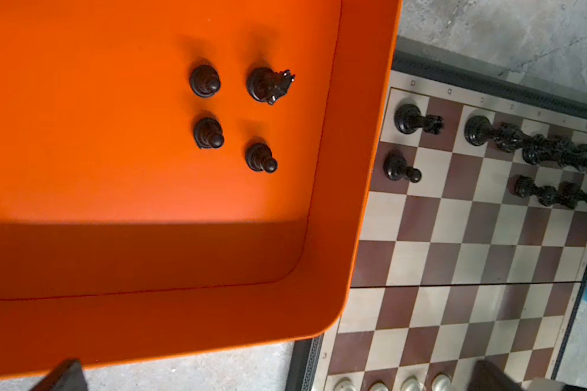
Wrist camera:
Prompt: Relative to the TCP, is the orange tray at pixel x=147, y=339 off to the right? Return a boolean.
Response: False

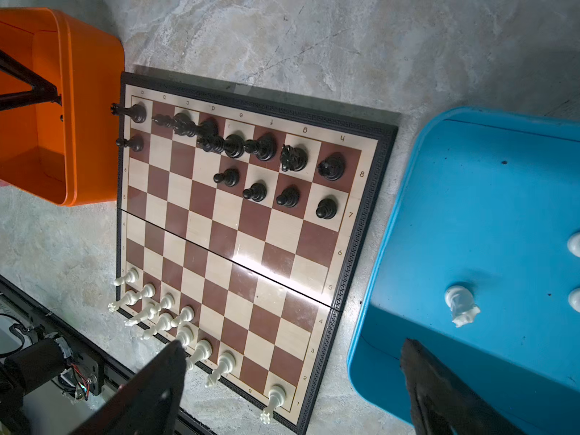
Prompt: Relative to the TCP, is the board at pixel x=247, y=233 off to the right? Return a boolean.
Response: False

